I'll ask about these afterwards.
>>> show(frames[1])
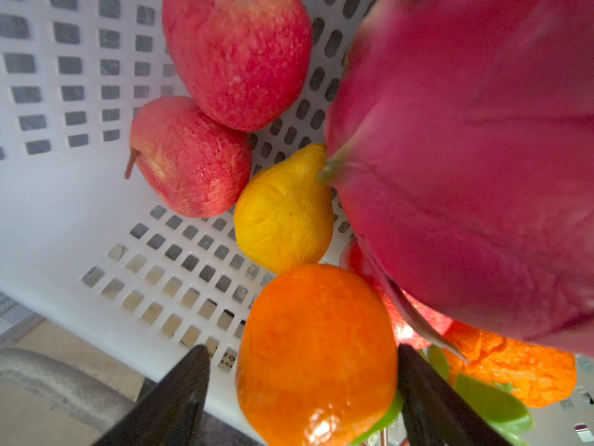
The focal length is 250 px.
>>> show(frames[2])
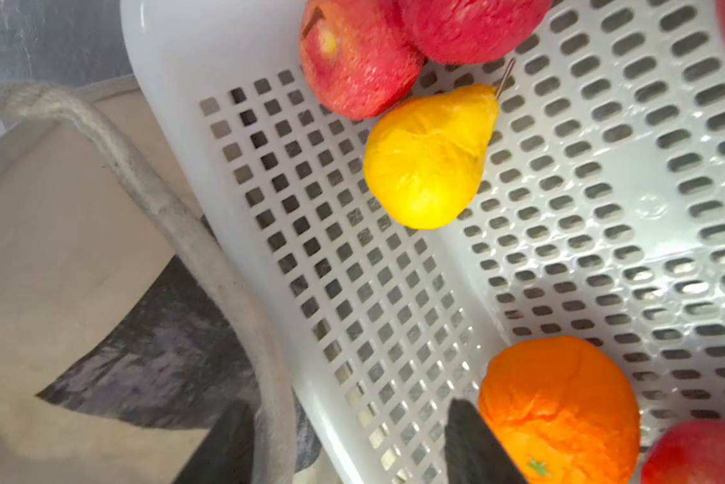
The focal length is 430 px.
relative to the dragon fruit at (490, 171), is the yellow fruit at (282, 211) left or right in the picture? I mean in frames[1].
left
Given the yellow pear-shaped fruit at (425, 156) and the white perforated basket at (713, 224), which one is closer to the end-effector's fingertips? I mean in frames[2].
the yellow pear-shaped fruit
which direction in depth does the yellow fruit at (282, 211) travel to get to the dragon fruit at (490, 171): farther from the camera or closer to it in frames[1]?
closer
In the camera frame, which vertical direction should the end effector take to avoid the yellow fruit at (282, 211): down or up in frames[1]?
down
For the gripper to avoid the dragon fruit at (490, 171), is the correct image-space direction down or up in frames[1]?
down
